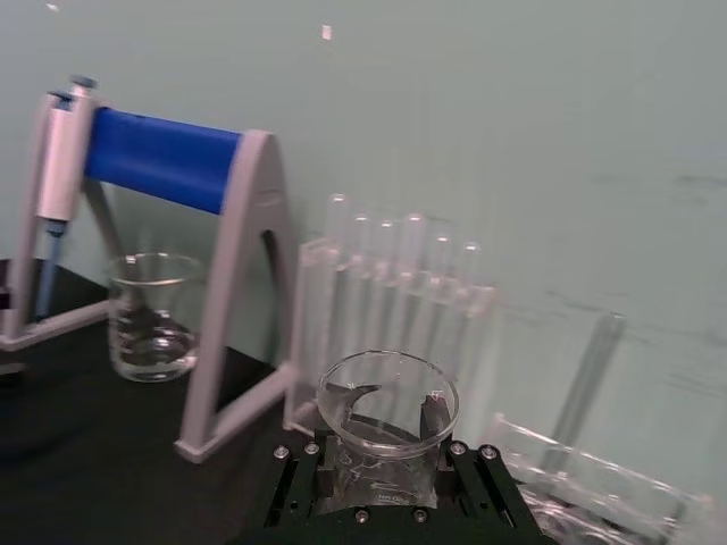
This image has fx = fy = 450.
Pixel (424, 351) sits 0.420 m from the camera.
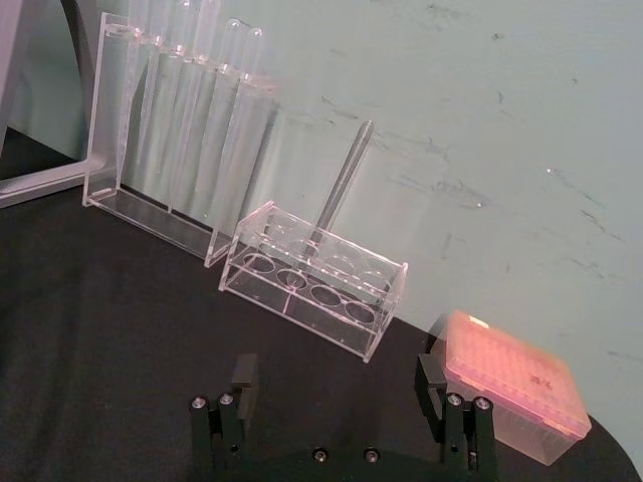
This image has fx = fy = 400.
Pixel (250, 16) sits 0.371 m from the camera.
